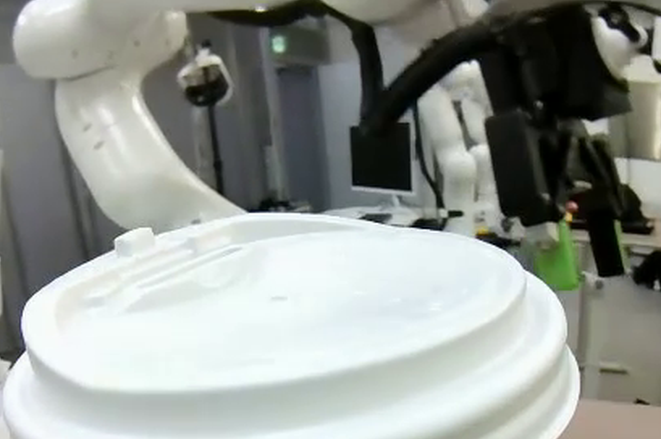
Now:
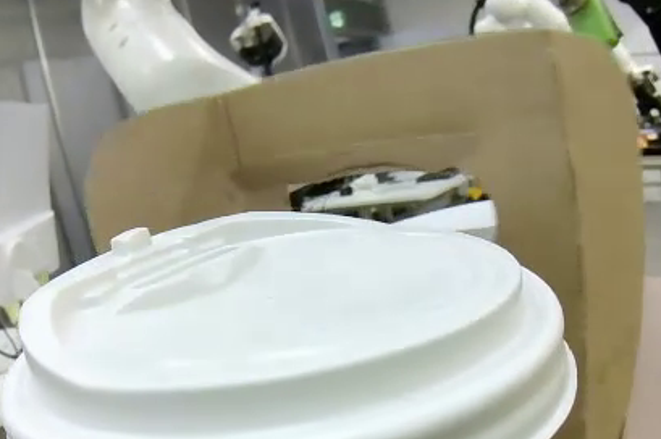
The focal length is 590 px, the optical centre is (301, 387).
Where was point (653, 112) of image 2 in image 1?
[577, 183]
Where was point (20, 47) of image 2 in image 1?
out of view
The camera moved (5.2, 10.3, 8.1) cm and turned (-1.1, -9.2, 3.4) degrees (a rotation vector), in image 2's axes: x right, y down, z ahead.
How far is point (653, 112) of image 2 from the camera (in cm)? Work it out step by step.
In image 1: (577, 183)
Lens distortion: too large to triangulate
Depth by eye ≈ 158.6 cm
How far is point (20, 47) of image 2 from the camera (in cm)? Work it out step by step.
In image 1: out of view, so can't triangulate
Depth by eye ≈ 260.8 cm
